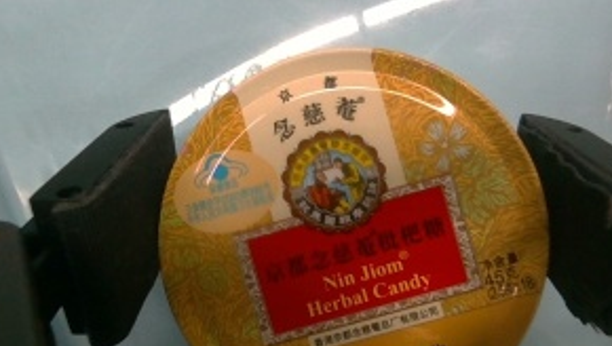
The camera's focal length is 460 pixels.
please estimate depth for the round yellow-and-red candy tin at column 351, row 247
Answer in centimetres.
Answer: about 7.3 centimetres
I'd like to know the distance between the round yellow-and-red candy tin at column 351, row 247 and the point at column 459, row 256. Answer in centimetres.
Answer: about 1.7 centimetres
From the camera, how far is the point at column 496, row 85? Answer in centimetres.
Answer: about 10.5 centimetres
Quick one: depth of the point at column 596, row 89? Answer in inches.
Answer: about 4.1 inches
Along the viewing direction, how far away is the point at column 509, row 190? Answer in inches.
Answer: about 2.9 inches
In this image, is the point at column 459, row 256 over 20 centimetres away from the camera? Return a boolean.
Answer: false
